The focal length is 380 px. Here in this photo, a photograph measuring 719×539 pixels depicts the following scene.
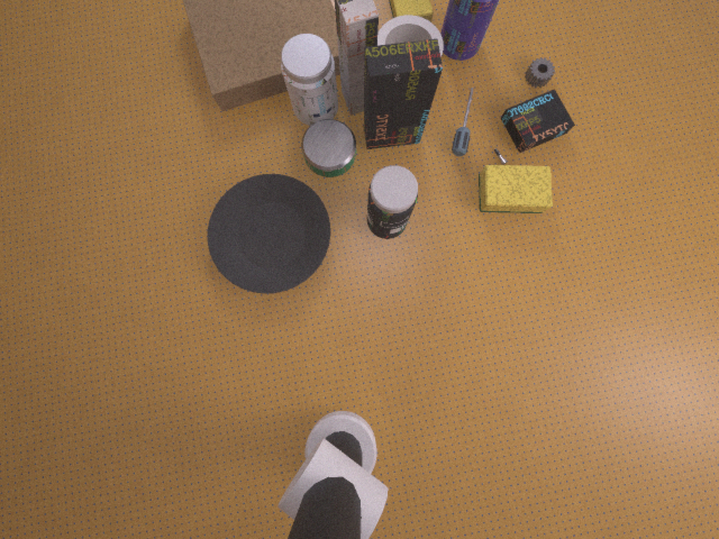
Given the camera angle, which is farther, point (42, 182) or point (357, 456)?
point (42, 182)

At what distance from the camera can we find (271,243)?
0.59 meters

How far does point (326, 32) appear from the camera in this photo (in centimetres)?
60.7

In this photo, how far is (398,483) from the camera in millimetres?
542

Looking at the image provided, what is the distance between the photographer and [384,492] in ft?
1.22

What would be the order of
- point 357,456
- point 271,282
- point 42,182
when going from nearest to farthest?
point 357,456 < point 271,282 < point 42,182

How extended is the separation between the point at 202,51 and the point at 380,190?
0.39 m

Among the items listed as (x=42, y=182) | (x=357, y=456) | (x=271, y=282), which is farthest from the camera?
(x=42, y=182)

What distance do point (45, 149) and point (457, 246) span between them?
68.4cm

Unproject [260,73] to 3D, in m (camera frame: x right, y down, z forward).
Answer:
(-0.154, -0.304, 0.595)

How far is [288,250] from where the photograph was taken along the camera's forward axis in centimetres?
59.2

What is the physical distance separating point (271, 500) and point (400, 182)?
1.539 feet

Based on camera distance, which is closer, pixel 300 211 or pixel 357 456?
pixel 357 456

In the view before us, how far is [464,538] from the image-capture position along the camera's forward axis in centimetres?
53.0

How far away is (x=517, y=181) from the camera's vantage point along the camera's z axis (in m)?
0.58

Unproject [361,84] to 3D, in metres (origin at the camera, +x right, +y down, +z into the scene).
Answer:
(0.002, -0.271, 0.563)

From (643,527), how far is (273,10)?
93.8 centimetres

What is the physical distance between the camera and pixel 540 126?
23.58 inches

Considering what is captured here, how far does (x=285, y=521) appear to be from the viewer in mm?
534

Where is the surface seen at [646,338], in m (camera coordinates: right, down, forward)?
(0.428, 0.103, 0.573)

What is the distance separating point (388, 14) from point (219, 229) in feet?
1.54

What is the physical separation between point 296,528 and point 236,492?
313mm
